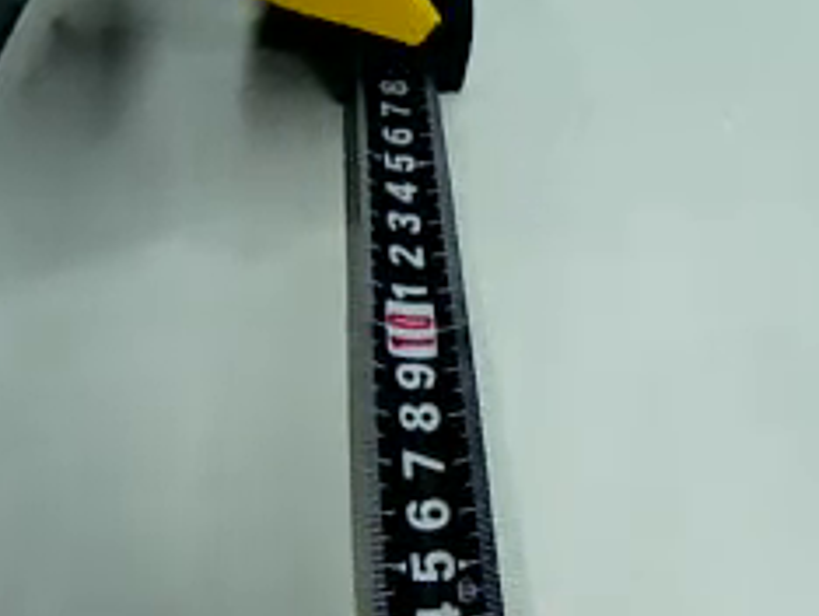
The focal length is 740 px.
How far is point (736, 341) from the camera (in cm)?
16.0
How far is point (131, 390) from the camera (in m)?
0.164
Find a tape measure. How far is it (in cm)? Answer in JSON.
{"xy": [432, 614], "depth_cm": 12.2}
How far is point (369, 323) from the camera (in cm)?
14.7
